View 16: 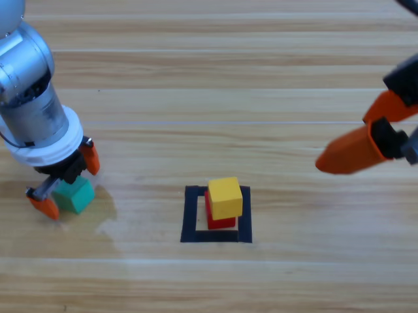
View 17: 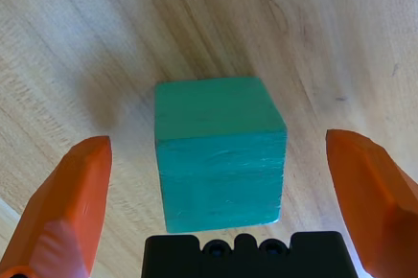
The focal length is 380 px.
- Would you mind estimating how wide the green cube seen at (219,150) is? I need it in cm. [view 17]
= 4.0
